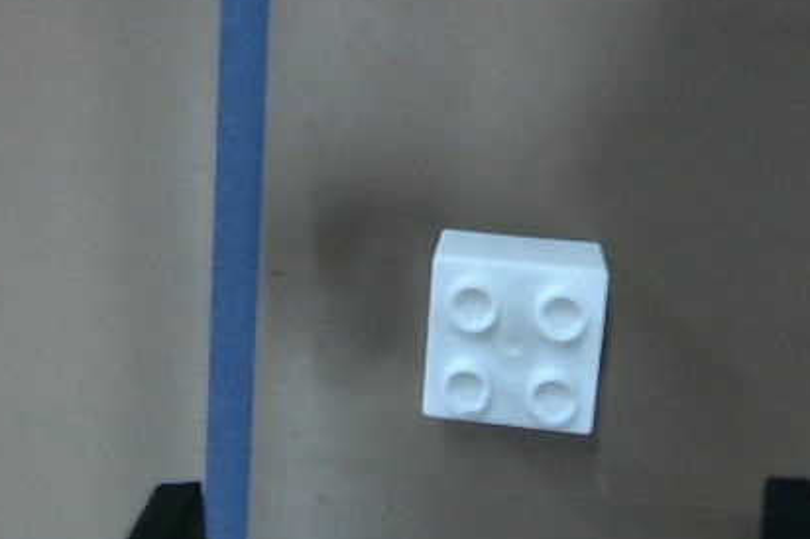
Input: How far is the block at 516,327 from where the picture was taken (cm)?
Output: Its depth is about 17 centimetres.
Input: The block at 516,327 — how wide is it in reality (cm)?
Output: My estimate is 3 centimetres.
